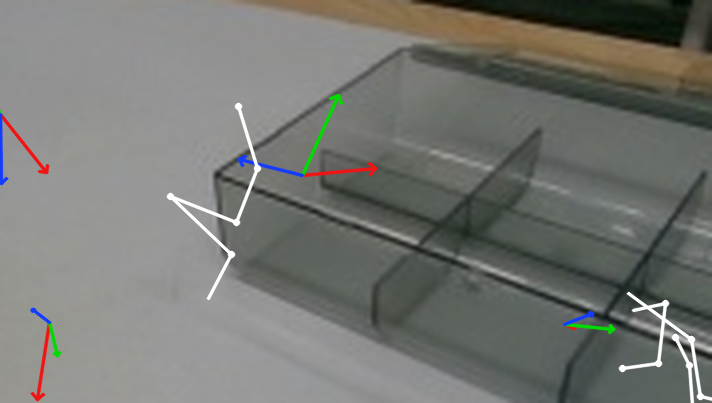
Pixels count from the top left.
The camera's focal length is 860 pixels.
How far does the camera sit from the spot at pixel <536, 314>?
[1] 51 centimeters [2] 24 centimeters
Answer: [2]
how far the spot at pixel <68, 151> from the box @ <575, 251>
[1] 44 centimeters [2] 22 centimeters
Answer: [2]
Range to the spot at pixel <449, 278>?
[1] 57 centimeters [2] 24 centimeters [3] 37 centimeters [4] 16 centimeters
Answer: [2]
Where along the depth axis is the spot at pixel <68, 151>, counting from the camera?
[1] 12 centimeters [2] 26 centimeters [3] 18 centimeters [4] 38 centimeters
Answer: [4]
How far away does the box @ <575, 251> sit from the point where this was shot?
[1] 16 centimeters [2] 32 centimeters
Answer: [2]
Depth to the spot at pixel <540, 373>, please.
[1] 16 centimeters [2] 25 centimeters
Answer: [2]
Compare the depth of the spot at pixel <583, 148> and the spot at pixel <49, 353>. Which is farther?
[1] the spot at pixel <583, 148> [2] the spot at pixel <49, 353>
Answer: [1]
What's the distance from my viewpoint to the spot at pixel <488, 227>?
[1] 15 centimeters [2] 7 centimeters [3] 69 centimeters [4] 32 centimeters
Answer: [4]
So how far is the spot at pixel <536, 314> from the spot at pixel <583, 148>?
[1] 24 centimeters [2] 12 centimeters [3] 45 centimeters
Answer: [2]
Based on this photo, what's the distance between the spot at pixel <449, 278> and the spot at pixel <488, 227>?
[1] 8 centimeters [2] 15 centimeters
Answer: [1]
